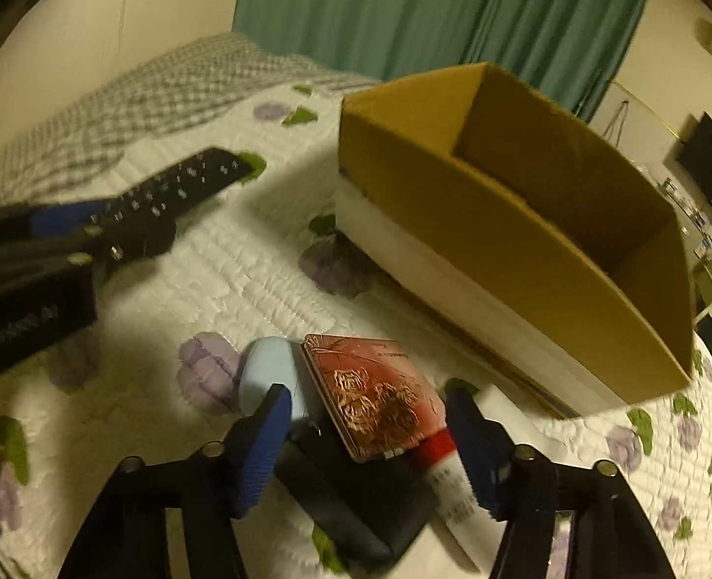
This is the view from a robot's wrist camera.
The range from the camera to the surface at (417, 178) is 114 mm.
The distance separating the surface at (267, 451) and the surface at (226, 490) is roughly 22 mm.
In the depth comparison of the surface at (116, 273) and the surface at (331, 504), the closer one is the surface at (331, 504).
Between the surface at (267, 451) and the surface at (270, 320), the greater distance from the camera belongs to the surface at (270, 320).
The z-distance from the camera to the surface at (226, 490) is 62 mm.
The camera is separated from the surface at (119, 253) by 87 mm.
The Euclidean distance from the surface at (270, 320) to the surface at (331, 504) measures 106 mm.
